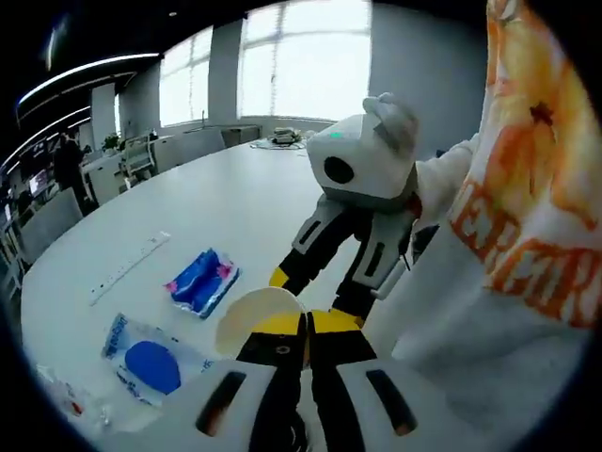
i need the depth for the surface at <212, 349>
8.7 inches.

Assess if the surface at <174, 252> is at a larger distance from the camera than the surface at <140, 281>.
Yes.

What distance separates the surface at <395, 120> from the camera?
4.2 inches.

